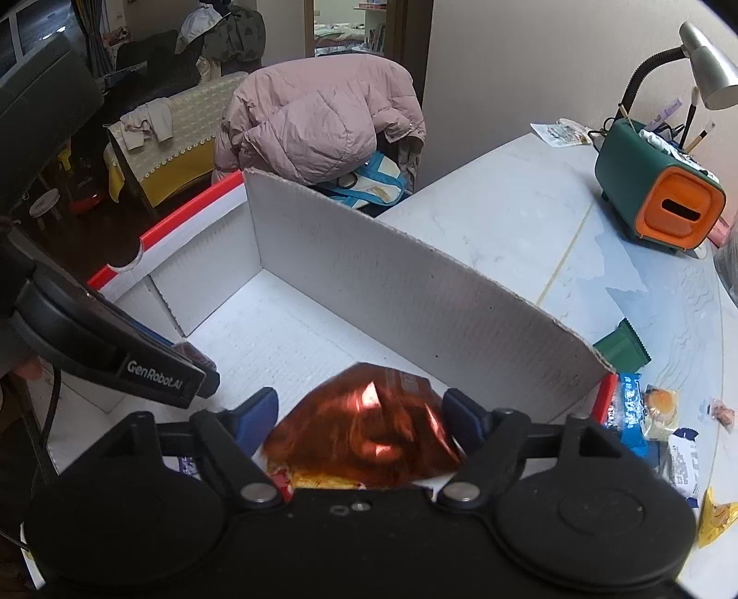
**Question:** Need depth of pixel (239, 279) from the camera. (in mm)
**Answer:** Roughly 287 millimetres.

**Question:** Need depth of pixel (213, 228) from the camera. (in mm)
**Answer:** Roughly 229 millimetres.

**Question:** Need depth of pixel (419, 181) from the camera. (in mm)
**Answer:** Roughly 1244 millimetres.

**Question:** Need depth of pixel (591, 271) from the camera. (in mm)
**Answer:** Roughly 329 millimetres.

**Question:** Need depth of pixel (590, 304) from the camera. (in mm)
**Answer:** Roughly 300 millimetres.

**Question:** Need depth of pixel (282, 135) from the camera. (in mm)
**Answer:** Roughly 708 millimetres.

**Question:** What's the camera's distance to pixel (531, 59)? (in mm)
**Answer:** Its depth is about 652 millimetres.

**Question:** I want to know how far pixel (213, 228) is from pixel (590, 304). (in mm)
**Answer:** I get 357 millimetres.

